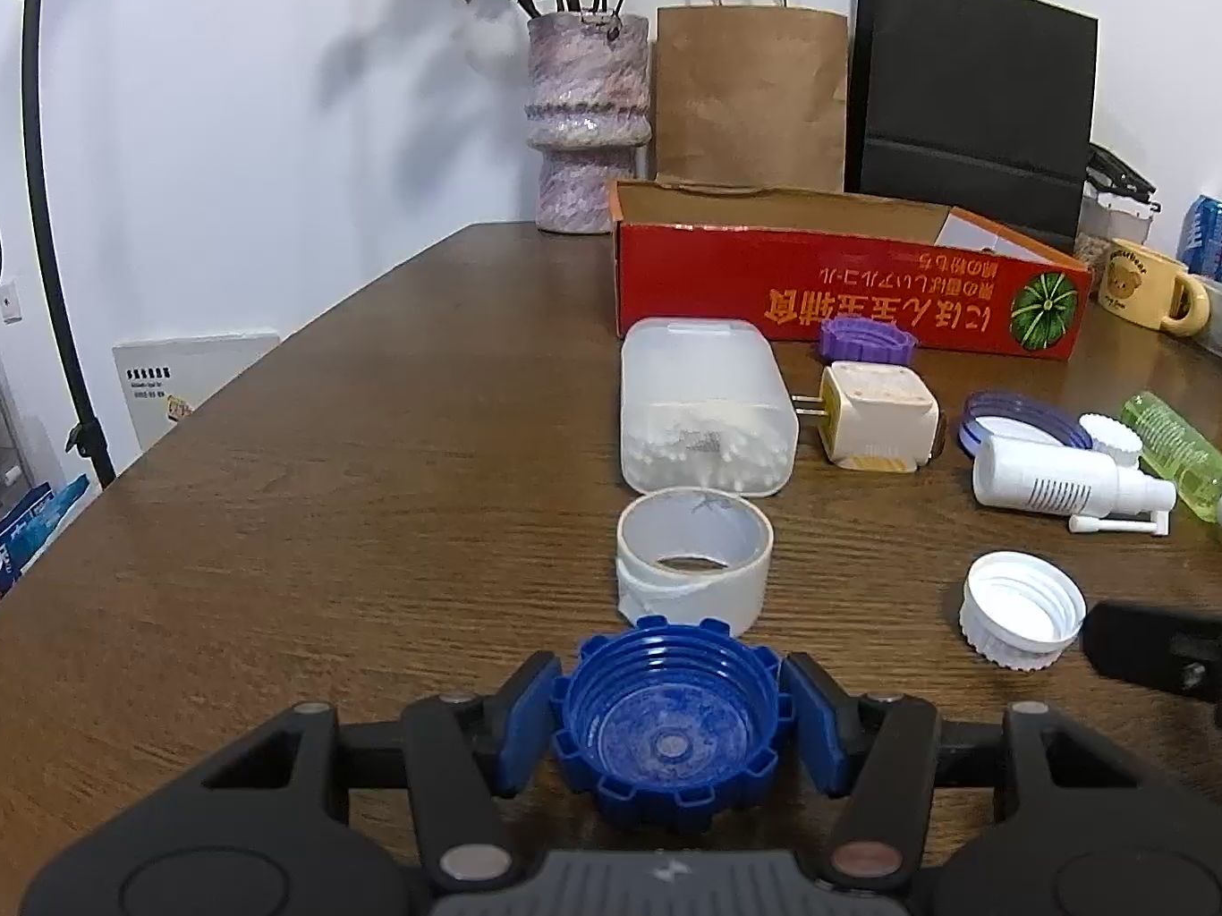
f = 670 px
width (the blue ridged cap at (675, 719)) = 1.9 in
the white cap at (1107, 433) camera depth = 11.3 in
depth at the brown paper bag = 23.7 in
